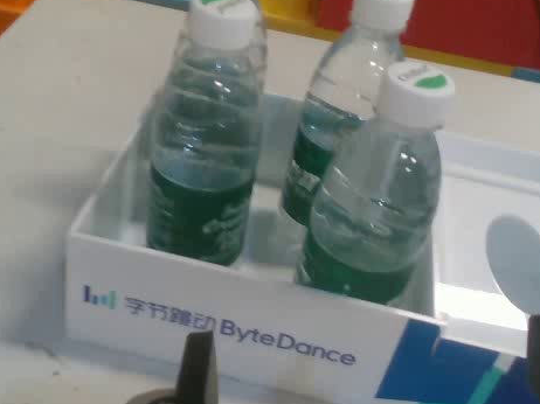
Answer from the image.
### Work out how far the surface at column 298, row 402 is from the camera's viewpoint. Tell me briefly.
Estimated at 395mm.

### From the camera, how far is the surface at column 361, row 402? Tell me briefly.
It's about 394mm away.

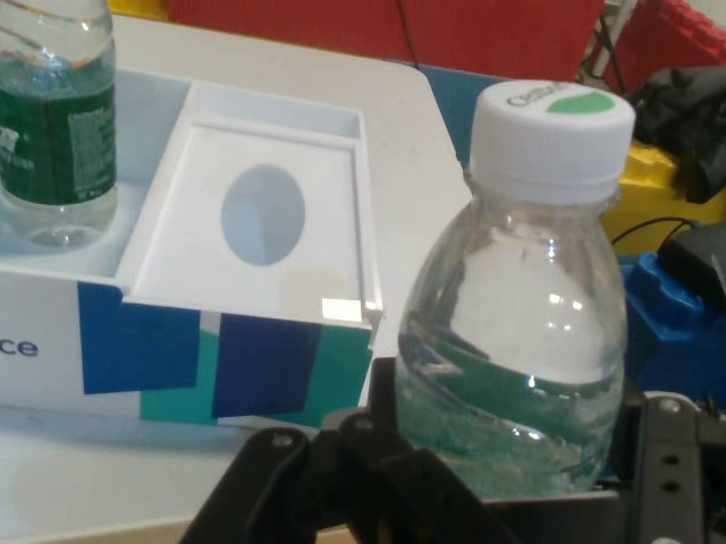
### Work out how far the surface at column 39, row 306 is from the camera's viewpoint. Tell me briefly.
Estimated at 269mm.

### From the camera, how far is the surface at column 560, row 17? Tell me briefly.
It's about 989mm away.

